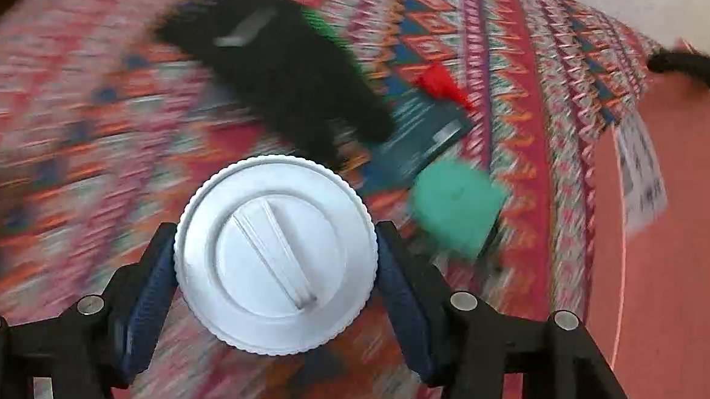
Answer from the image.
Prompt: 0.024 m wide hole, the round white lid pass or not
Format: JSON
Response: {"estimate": false}

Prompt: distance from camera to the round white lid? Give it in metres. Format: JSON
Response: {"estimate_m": 0.094}

